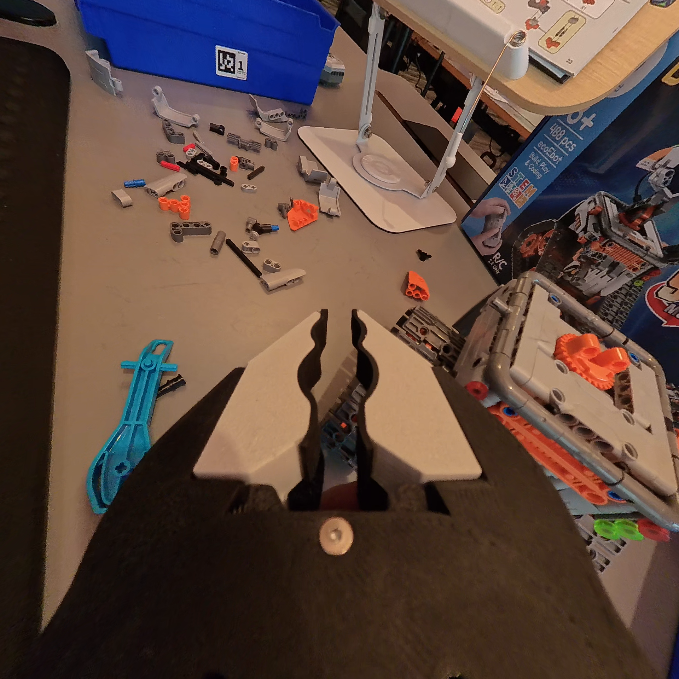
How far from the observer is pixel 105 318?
184 millimetres

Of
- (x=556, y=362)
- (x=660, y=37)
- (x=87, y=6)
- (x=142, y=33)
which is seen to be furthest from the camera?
(x=142, y=33)

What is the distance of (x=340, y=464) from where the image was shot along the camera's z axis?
0.601ft

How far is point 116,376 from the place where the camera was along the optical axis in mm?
168

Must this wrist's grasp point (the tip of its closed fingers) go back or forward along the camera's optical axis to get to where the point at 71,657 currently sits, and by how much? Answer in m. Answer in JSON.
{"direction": "back", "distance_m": 0.115}

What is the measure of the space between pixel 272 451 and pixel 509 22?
35.0 centimetres

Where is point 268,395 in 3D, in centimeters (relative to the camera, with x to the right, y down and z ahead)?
(-2.1, 1.6, 8.3)

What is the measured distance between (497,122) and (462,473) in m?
2.35

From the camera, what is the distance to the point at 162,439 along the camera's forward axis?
0.07 metres

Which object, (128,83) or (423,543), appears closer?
(423,543)

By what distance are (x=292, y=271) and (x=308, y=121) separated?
328 mm

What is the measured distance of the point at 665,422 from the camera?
0.408ft

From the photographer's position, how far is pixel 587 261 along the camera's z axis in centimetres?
27.7

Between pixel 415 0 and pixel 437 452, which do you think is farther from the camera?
pixel 415 0

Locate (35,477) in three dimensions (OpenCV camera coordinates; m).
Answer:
(-0.138, 0.063, 0.130)

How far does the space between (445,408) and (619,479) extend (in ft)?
0.25

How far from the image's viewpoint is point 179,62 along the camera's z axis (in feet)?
1.17

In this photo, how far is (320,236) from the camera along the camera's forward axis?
300 millimetres

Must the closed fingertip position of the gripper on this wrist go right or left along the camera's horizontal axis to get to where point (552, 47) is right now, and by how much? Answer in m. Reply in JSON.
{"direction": "right", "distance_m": 0.169}

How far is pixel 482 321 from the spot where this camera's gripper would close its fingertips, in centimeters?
8.0

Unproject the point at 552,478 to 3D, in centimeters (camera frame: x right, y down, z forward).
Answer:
(9.2, 6.0, 12.3)

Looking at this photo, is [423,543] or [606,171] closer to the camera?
[423,543]

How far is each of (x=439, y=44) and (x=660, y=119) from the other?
0.20m

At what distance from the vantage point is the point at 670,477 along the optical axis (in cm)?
10.6

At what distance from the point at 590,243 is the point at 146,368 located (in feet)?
1.26

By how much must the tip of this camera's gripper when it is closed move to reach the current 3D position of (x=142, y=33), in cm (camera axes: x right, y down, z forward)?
(-22.2, -32.9, 16.8)

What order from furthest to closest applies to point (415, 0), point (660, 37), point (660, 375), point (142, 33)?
point (142, 33) > point (415, 0) > point (660, 37) > point (660, 375)
